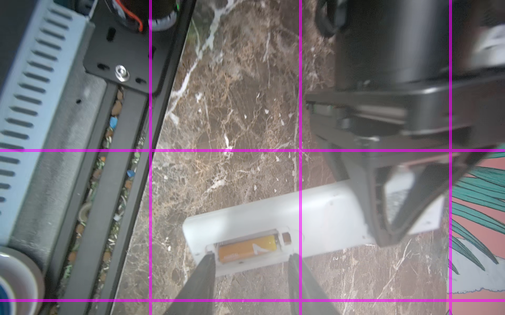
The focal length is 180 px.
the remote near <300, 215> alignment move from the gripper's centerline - Right 0.035 metres / up 0.004 metres.
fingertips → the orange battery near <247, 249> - 0.033 metres.
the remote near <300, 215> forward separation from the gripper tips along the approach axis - 0.029 metres.
